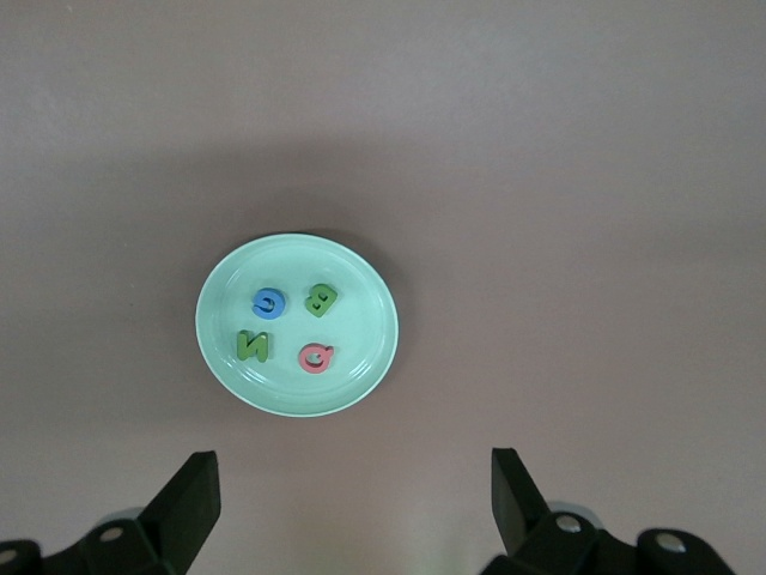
Distance from the fingertips to the mint green plate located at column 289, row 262: 0.31m.
